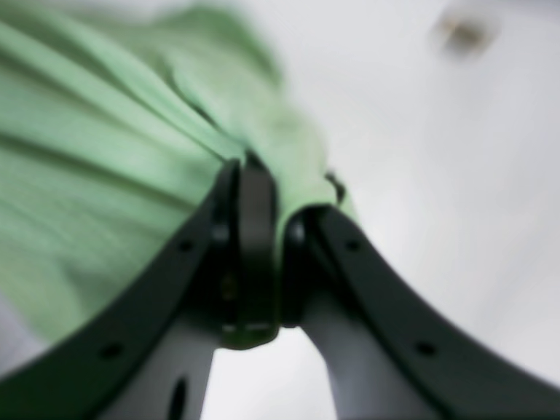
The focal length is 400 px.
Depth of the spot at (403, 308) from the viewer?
2.7 in

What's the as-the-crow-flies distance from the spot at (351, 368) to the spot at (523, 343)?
13.1 in

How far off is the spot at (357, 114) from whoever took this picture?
15.3 in

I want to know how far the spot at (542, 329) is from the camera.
13.4 in

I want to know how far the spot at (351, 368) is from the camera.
3.0 in

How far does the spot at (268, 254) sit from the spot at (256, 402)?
10.5 in

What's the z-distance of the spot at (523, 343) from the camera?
13.2 in

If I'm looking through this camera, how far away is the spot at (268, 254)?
3.6 in

